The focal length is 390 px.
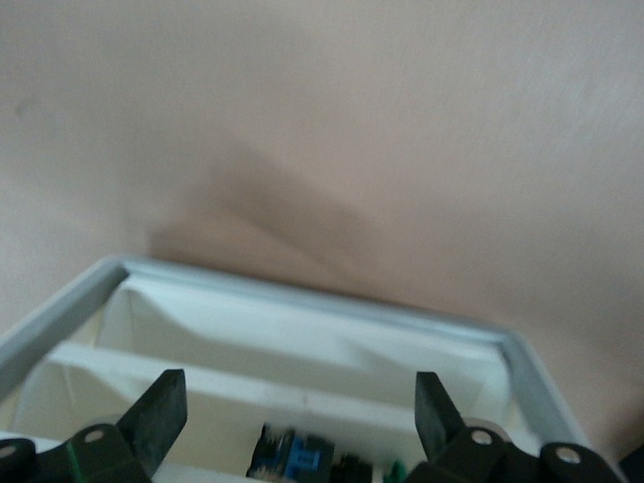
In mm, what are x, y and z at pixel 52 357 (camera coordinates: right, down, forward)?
(-132, 54, 187)

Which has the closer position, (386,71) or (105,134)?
(386,71)

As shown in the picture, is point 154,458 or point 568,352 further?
point 568,352

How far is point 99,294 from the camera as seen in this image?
23.5cm

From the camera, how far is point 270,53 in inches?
8.16

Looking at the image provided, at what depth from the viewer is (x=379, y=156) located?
8.79 inches

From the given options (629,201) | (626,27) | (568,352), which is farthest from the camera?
(568,352)

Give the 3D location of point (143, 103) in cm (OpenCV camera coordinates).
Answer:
(-10.7, -8.4, 22.8)

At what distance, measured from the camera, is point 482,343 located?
252mm

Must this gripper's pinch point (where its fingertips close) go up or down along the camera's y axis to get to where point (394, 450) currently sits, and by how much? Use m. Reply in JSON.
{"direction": "down", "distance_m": 0.040}

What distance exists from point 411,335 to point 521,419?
0.076 meters

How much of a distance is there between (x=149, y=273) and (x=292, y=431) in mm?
137

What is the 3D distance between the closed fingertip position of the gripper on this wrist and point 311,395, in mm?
29

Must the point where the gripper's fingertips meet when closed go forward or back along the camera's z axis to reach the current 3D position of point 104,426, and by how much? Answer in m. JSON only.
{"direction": "back", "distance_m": 0.053}

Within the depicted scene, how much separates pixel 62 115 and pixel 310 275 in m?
0.183

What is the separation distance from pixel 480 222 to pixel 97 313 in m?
0.236

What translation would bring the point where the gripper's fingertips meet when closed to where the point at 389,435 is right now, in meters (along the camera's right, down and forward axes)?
(0.042, 0.030, 0.024)

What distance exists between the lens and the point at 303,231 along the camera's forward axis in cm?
25.0

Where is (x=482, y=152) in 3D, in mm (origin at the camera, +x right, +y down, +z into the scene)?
(87, -52, 215)

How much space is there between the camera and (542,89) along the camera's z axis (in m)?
0.198

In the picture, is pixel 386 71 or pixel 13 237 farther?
pixel 13 237

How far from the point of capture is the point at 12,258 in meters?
0.291

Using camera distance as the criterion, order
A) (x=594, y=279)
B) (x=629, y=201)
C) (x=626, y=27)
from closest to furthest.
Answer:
(x=626, y=27) < (x=629, y=201) < (x=594, y=279)

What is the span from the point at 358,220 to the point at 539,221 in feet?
0.349

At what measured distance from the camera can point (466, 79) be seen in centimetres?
20.1

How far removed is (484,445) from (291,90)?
188 millimetres

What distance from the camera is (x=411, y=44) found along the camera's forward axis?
197mm
